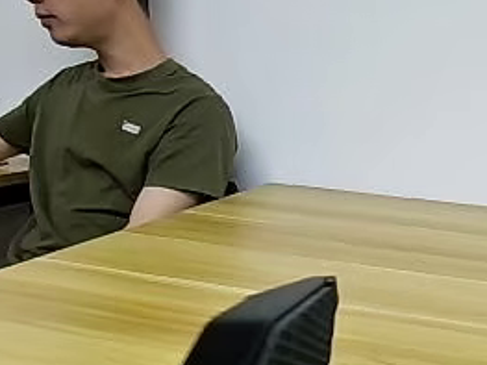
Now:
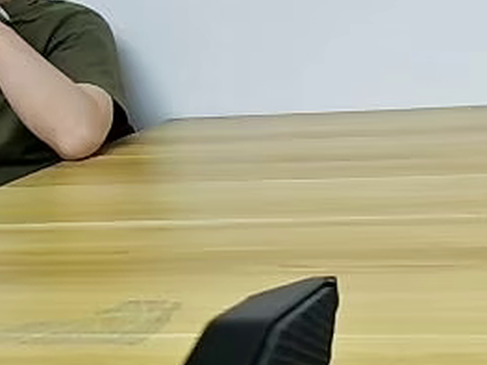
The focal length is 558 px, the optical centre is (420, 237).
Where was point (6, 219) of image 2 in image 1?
[122, 266]
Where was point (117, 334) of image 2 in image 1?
out of view
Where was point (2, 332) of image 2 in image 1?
out of view
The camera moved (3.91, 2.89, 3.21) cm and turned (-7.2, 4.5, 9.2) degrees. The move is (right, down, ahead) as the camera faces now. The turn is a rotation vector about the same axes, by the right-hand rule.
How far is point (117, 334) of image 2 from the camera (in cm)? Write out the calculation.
Same point in image 1: out of view, so can't triangulate
Depth by eye ≈ 34.9 cm
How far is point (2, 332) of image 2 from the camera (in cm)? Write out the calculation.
Same point in image 1: out of view, so can't triangulate
Depth by eye ≈ 35.7 cm
